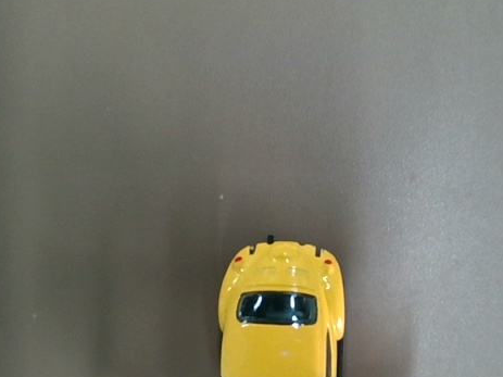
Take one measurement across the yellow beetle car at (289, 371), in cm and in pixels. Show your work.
True size ≈ 3.6 cm
Edge pixels: (220, 370), (337, 373)
Apparent size = √((337 - 220)² + (373 - 370)²) = 117 px
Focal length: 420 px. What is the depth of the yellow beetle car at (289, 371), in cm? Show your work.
Depth = focal length · true size / apparent size = 420 · 3.6 / 117 = 12.9 cm
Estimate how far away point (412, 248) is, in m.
0.159
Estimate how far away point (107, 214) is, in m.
0.166
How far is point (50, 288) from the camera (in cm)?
17.0
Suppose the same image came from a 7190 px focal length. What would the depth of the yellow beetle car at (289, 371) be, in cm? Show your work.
Depth = focal length · true size / apparent size = 7190 · 3.6 / 117 = 221.2 cm
